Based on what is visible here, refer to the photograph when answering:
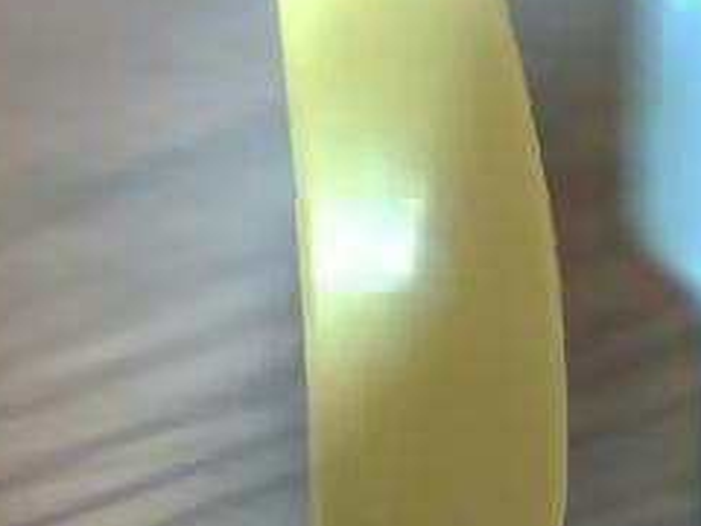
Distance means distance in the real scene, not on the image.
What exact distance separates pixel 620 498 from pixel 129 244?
90 millimetres

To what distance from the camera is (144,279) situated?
155 millimetres

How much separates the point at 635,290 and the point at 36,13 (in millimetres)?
101

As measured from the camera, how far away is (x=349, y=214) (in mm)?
83

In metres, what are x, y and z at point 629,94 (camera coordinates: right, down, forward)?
(0.041, -0.025, 0.141)

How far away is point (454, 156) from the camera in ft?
0.272

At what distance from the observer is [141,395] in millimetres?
159

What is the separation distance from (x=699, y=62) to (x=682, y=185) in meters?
0.018

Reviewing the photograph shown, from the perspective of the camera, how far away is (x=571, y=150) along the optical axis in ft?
0.471

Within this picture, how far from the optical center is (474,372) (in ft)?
0.282

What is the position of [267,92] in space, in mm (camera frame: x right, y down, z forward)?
(-12, -26, 147)

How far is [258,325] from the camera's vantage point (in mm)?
154

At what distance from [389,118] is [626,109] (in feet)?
0.233

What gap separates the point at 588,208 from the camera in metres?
0.145

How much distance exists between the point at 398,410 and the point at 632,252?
0.239 ft

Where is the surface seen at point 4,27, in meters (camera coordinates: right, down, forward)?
(-0.053, -0.036, 0.149)

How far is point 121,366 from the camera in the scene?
0.519 ft

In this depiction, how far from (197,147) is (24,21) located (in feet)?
0.105
